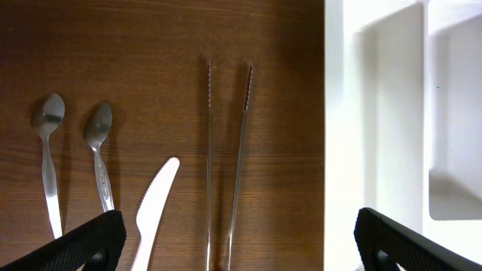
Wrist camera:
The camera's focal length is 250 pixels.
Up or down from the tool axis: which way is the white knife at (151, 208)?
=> down
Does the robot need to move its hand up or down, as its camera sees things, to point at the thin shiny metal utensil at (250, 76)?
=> up
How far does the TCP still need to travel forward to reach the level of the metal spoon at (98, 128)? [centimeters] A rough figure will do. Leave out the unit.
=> 14
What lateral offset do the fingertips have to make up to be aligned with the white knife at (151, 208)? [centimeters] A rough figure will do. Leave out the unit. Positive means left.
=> 9
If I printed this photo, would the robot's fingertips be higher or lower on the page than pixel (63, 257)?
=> higher
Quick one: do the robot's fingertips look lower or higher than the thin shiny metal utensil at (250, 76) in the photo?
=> lower
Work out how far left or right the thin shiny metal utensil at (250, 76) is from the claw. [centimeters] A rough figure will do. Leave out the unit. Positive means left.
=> -1
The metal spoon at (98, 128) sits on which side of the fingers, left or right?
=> left
